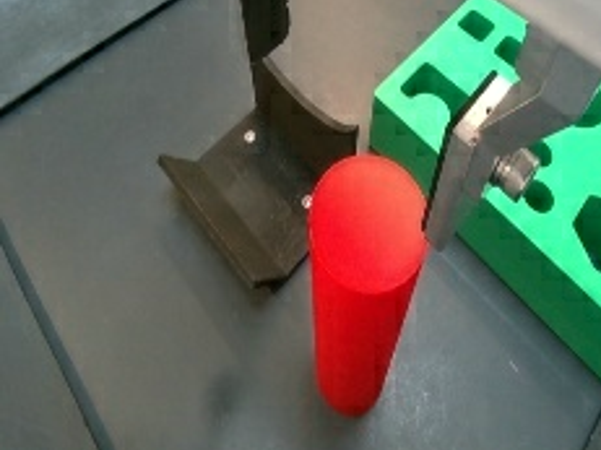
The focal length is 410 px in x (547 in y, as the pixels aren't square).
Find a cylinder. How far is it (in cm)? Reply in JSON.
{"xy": [362, 282], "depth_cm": 15.3}
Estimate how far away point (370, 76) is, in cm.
41.3
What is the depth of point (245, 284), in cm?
31.5
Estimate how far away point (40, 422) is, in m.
0.247
